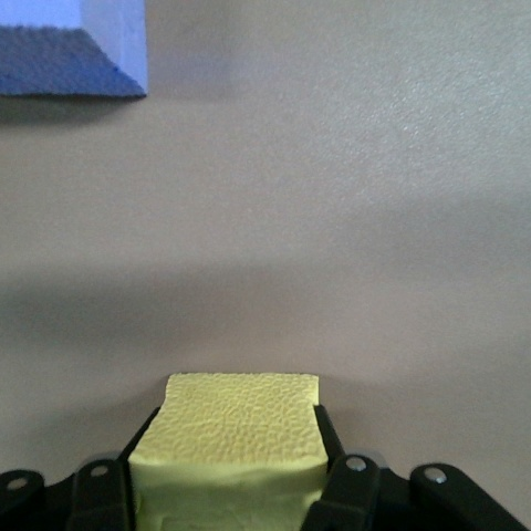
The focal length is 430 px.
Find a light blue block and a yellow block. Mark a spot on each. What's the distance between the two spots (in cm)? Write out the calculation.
Light blue block: pixel (3, 47), depth ≈ 10.9 cm
Yellow block: pixel (229, 458), depth ≈ 11.2 cm
Difference in the image plane ≈ 12.1 cm
Depth difference = 11.2 − 10.9 = 0.3 cm
Total distance = √(difference in the image plane² + depth difference²) = √(12.1² + 0.3²) = 12.1 cm
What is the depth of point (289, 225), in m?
0.160
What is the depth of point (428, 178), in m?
0.156
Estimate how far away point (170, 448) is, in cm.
11.6
